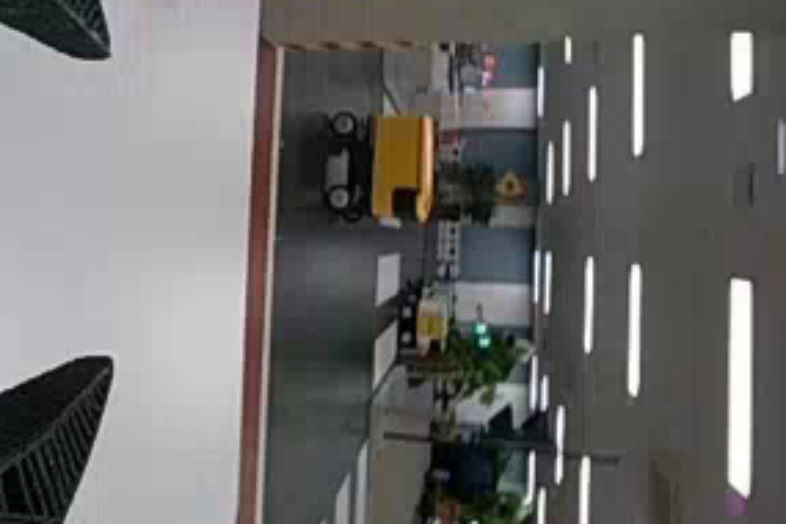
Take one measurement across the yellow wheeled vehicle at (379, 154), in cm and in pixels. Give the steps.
Actual size ≈ 71.1 cm
Opposite edges: (378, 217), (381, 118)
Apparent size = √((381 − 378)² + (217 − 118)²) = 99 px
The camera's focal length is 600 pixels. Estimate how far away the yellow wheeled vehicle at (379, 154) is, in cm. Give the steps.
Depth = focal length × actual size ÷ apparent size = 600 × 71.1 ÷ 99 = 430.9 cm
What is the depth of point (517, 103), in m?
13.24
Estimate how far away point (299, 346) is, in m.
3.84
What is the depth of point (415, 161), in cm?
419.8
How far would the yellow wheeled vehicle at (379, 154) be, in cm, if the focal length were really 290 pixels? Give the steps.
Depth = focal length × actual size ÷ apparent size = 290 × 71.1 ÷ 99 = 208.3 cm
